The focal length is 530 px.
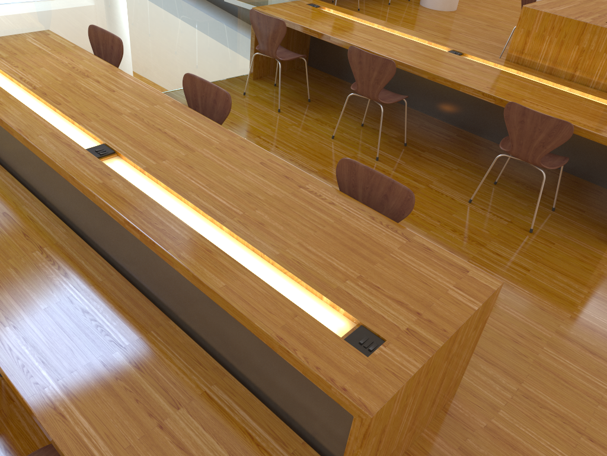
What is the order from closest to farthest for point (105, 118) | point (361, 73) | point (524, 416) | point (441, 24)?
point (524, 416)
point (105, 118)
point (361, 73)
point (441, 24)

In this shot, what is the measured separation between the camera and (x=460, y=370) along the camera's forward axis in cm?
196

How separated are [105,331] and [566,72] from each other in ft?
11.1

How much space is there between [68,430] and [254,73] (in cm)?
368

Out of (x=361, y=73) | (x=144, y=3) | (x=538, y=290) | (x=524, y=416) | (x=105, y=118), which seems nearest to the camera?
(x=524, y=416)

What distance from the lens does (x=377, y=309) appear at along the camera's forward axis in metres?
1.62

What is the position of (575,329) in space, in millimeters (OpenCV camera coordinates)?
(1299, 485, 2507)

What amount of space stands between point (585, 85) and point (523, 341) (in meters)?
2.10

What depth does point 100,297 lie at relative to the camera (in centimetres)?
197

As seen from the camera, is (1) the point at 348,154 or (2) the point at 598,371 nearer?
(2) the point at 598,371

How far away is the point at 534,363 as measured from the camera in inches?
90.9

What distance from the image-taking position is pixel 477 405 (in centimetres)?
210

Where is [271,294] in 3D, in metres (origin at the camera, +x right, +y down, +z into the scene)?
(-0.10, 0.20, 1.62)

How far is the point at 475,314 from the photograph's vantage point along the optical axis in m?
1.67

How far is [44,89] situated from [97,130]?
547mm

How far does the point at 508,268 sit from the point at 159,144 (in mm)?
1916

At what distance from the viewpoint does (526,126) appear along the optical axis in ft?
9.59

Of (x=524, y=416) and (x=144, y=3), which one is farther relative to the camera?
(x=144, y=3)

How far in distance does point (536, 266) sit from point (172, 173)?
6.56 feet

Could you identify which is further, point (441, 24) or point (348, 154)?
point (441, 24)

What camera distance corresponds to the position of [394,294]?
66.1 inches

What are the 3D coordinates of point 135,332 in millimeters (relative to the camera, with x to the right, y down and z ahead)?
(-591, 368, 1848)

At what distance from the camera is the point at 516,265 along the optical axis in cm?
287
